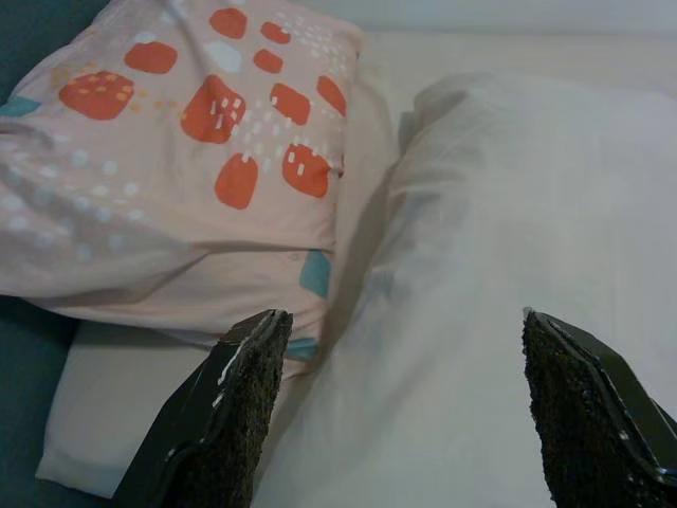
real distance pixel column 357, row 185 to pixel column 226, row 472 = 527 mm
Distance (pixel column 248, row 436, pixel column 450, row 343) = 220 mm
Distance (pixel column 151, row 162, pixel column 535, row 193) = 335 mm
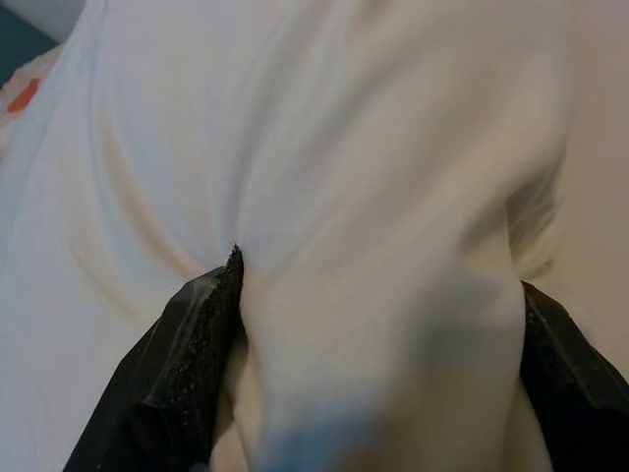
real distance pixel column 301, row 193 to pixel column 120, row 100 = 99 mm
Distance (pixel column 345, row 228, pixel column 591, row 392) = 50 mm
Distance (pixel column 322, row 426, pixel column 474, row 329) = 32 mm
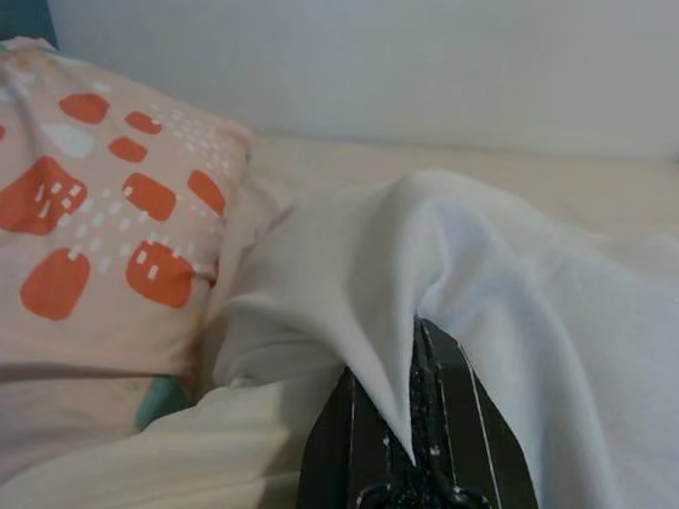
real distance pixel column 69, row 263 to pixel column 92, row 490 = 321 mm
Distance (pixel column 491, row 505, pixel column 43, row 223) = 411 mm
Distance (pixel column 480, row 390, pixel column 194, row 434) = 60 mm
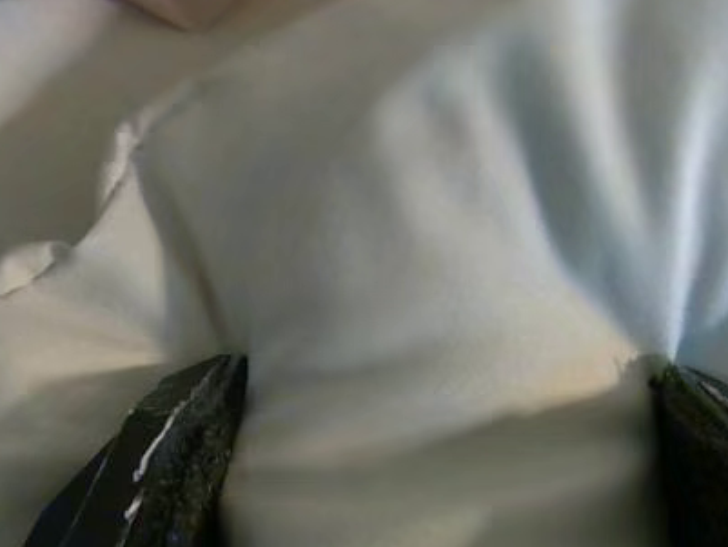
real distance pixel column 596, row 337 to pixel column 273, row 437 = 46 mm
Distance (pixel column 28, row 253, pixel column 157, row 433) = 52 mm
Distance (pixel column 694, row 357, pixel column 411, row 328) = 43 mm
